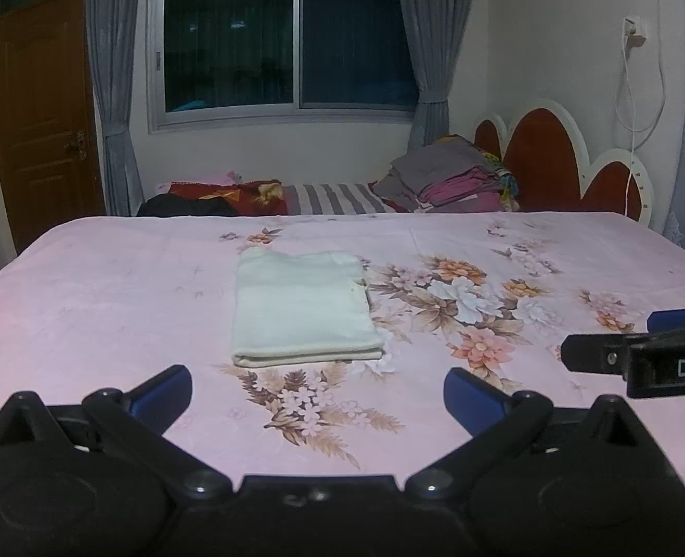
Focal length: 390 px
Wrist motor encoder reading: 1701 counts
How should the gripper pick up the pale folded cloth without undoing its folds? Pinch all the layers together, lift gently.
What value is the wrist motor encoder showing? The wrist motor encoder reads 1701 counts.
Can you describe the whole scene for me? This is a bedroom with a bed covered in a pink floral sheet, and a pale folded cloth lies on top of it. Behind it are a striped surface with piled fabrics, a dark window with grey curtains, and a red headboard with a white scalloped edge. Black gripper parts with blue pads show along the bottom of the view.
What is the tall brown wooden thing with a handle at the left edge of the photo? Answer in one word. Door
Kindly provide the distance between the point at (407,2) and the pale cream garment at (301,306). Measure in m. roughly 2.17 metres
